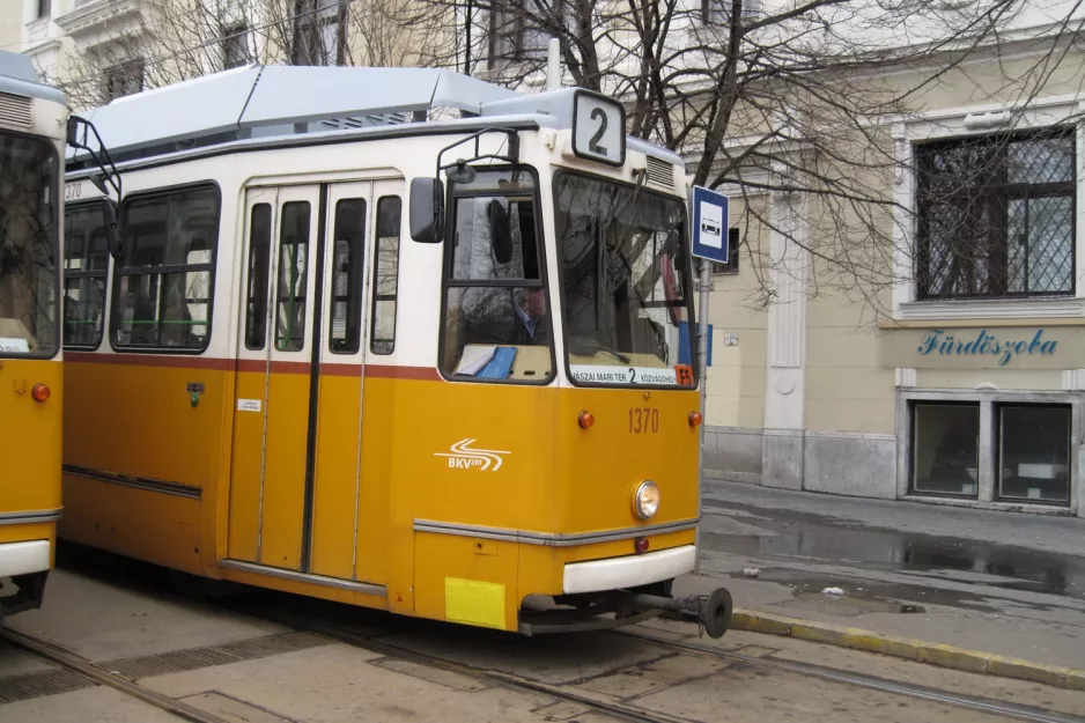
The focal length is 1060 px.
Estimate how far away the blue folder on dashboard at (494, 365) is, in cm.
630.9
